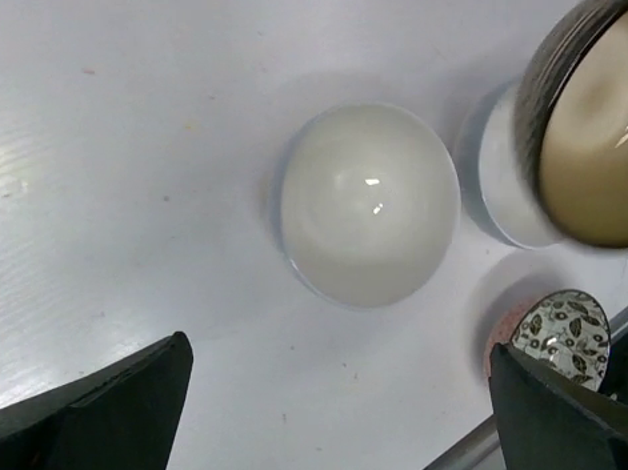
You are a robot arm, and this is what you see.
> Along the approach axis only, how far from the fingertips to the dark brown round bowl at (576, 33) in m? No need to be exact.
0.10 metres
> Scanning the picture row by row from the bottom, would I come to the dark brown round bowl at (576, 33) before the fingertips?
no
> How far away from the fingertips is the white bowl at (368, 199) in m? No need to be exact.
0.22 metres
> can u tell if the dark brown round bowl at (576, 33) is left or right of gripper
right
